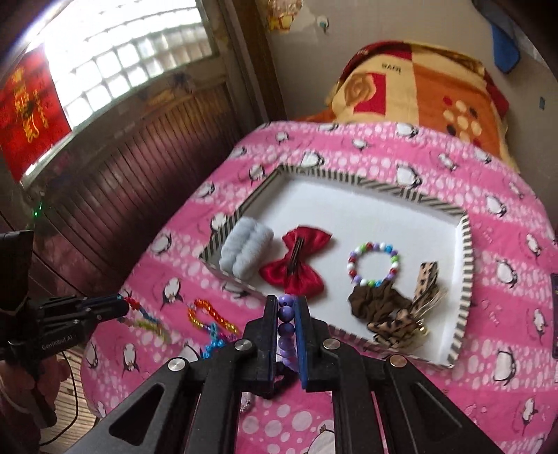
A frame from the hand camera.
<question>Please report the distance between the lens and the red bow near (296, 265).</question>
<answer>~0.261 m</answer>
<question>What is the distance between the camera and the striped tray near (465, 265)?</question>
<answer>~0.194 m</answer>
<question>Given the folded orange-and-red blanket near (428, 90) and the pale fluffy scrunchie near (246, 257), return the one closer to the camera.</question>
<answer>The pale fluffy scrunchie</answer>
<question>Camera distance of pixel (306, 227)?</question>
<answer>~0.291 m</answer>
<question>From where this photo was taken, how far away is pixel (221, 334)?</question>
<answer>~0.232 m</answer>
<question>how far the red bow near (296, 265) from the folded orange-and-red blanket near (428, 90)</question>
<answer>~0.560 m</answer>
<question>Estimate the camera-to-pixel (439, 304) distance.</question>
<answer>~0.200 m</answer>
